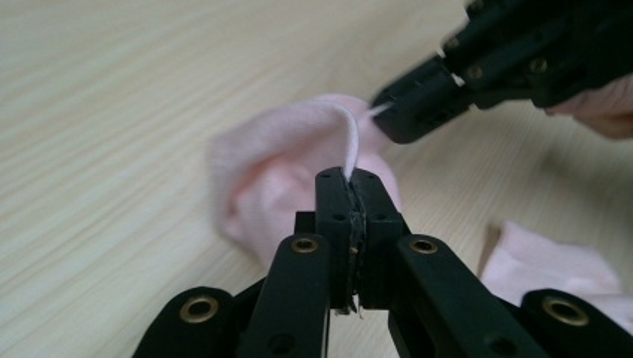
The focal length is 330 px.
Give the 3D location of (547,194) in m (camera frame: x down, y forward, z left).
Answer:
(0.010, 0.206, -0.147)

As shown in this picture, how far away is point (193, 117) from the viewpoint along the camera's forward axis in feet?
0.580

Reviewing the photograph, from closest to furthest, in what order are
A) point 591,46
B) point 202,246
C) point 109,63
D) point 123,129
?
point 591,46 → point 202,246 → point 123,129 → point 109,63

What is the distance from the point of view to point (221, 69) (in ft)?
0.658

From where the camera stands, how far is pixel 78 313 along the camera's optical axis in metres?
0.120

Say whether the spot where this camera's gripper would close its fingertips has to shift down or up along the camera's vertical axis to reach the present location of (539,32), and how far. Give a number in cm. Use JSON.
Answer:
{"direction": "up", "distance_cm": 6.2}

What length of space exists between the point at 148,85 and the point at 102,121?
0.033 meters

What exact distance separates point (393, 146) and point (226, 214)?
0.106 metres

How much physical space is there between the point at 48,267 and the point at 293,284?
4.75 inches

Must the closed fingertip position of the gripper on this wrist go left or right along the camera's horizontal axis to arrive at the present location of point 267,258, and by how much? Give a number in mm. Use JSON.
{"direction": "left", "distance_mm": 29}

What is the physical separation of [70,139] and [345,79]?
0.160 meters

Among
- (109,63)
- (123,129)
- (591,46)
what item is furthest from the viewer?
(109,63)

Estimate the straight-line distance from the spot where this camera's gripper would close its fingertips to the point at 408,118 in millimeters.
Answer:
61

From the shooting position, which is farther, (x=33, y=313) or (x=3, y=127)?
(x=3, y=127)

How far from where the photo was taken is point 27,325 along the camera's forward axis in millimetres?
115

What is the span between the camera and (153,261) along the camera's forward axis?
0.442 feet

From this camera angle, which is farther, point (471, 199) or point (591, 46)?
point (471, 199)

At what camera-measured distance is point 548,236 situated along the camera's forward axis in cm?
18.8

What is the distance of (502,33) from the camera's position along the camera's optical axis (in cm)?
14.0

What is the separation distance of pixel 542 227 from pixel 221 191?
185mm

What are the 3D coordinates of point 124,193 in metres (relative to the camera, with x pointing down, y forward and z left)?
(0.006, 0.147, 0.088)

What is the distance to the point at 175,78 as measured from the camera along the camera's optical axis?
0.189 m

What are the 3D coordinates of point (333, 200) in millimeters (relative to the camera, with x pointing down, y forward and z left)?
(6, 88, -5)

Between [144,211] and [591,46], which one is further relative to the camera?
[144,211]

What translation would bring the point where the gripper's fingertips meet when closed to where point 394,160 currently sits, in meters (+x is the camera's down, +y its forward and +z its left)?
(-0.019, 0.079, -0.037)

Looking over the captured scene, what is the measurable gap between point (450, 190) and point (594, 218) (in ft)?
0.332

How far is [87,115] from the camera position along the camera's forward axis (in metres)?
0.163
